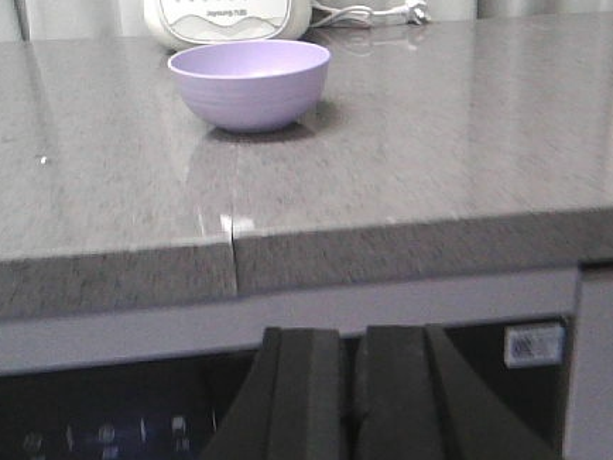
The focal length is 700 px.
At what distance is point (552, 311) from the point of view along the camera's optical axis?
476mm

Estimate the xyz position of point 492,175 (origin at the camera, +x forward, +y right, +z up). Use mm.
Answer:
(478, 129, 38)

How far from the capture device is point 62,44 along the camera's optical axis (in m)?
0.96

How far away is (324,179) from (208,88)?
0.12 metres

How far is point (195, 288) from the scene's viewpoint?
0.43m

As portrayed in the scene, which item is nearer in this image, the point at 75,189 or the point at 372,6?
the point at 75,189

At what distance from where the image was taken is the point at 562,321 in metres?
0.48

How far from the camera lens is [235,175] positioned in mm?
503

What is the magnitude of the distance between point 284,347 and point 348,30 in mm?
906

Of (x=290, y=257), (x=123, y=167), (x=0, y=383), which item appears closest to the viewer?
(x=290, y=257)

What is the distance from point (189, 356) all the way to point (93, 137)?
8.93 inches

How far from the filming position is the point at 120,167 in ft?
1.75

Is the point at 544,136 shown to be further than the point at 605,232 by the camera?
Yes

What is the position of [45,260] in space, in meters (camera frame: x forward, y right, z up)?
(0.415, -0.148, -0.017)

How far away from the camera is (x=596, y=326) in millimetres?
482

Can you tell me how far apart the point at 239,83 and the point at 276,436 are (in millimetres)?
462

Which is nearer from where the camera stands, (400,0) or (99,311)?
(99,311)

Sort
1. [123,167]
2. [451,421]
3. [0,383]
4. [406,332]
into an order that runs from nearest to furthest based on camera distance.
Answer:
1. [451,421]
2. [406,332]
3. [0,383]
4. [123,167]

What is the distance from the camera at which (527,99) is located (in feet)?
2.08

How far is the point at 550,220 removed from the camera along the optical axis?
43.3cm

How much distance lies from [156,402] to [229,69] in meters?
0.30

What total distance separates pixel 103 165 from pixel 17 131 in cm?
13.4

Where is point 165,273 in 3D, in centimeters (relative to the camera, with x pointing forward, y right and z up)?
(42.6, -8.3, -2.5)
